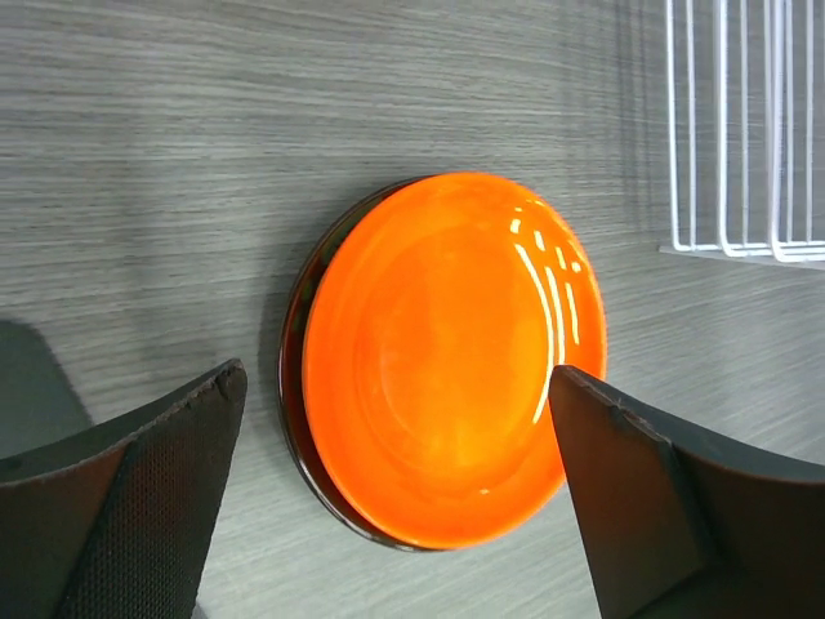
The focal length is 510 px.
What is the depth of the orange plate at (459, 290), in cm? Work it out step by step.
Actual size ≈ 14.7 cm
Opposite edges: (383, 529), (519, 186)
Size in pixels = sqrt((519 - 383)^2 + (529 - 186)^2) = 369 px
Distance = focal length * actual size / size in pixels = 510 * 14.7 / 369 = 20.3 cm
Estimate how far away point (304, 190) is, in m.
0.201
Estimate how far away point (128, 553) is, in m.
0.085
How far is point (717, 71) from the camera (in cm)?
34.2
